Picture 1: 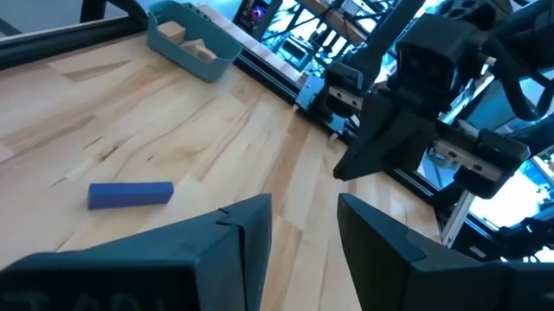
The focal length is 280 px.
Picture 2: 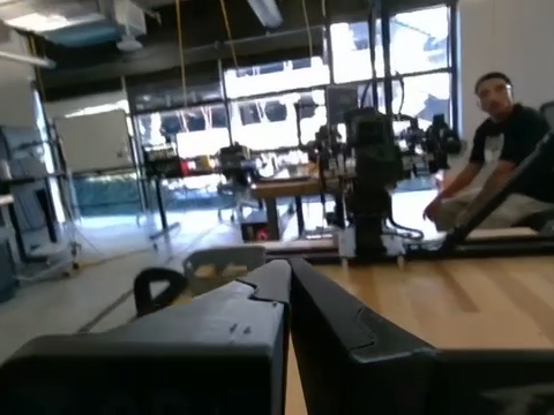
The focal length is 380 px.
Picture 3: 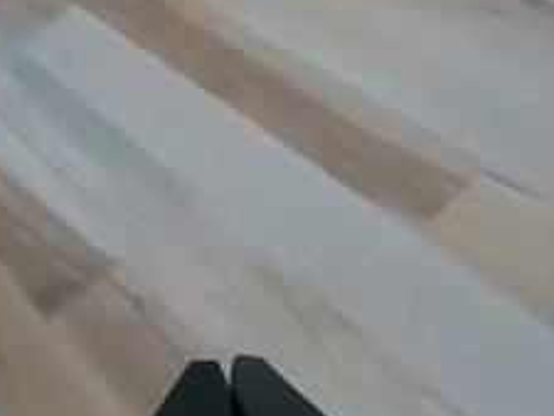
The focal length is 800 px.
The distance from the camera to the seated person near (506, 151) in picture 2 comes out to 229 cm.
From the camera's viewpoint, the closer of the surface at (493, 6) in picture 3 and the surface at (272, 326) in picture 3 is the surface at (272, 326) in picture 3.
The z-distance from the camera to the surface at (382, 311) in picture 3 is 30 cm.
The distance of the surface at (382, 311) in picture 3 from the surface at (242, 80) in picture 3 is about 15 cm.
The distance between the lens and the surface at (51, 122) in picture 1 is 30 cm.
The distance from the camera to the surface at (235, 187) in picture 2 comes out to 472 cm.
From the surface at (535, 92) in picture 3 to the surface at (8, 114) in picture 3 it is 26 cm.
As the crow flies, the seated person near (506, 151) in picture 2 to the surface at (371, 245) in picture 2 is 197 cm.
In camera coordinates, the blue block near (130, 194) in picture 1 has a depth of 28 cm.
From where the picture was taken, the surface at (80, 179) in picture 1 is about 28 cm away.
